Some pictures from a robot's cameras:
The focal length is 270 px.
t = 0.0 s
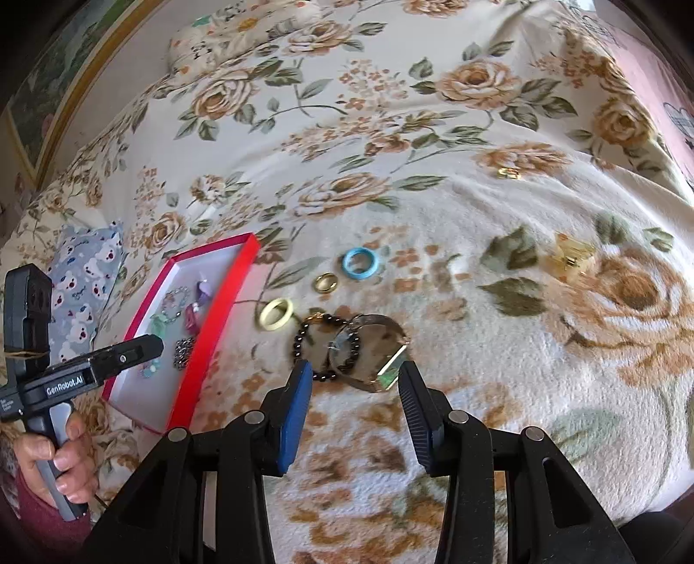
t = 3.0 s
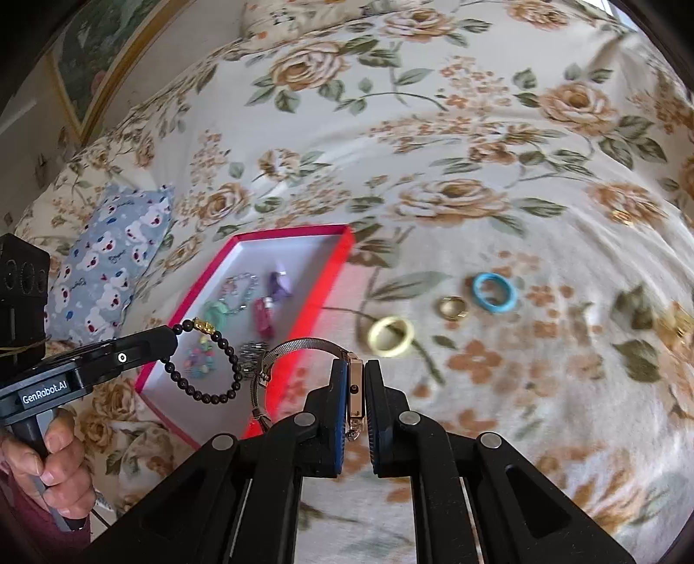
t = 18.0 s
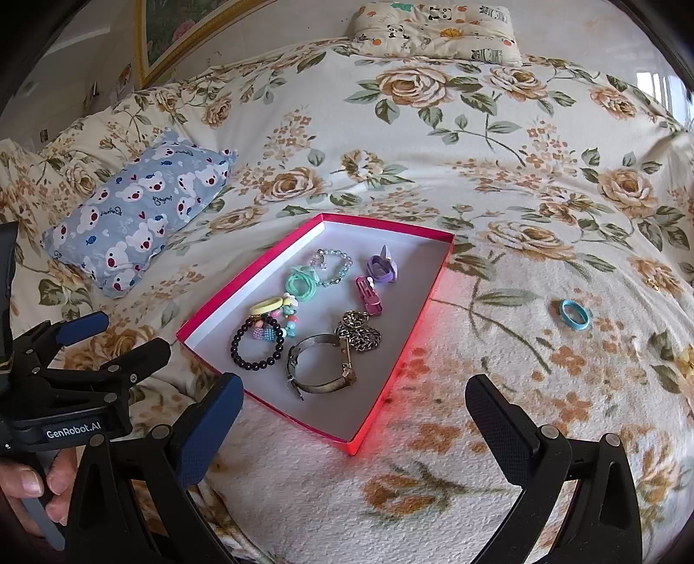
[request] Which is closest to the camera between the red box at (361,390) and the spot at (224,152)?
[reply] the red box at (361,390)
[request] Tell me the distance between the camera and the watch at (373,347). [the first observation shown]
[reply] 0.197 m
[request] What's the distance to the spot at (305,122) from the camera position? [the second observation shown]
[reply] 0.480 m
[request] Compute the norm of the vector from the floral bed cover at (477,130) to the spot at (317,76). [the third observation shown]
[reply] 0.413 m
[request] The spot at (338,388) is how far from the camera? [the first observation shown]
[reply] 0.181 m
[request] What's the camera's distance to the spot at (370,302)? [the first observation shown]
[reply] 0.229 m
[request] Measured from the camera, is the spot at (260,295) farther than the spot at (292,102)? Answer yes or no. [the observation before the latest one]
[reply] no
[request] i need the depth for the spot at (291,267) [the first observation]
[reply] 0.306 m
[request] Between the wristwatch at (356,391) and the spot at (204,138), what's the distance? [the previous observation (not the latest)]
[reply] 0.718 m
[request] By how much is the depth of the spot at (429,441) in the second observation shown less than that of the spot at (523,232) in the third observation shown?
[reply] 0.278 m
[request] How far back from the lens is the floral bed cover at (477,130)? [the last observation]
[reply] 0.464 m
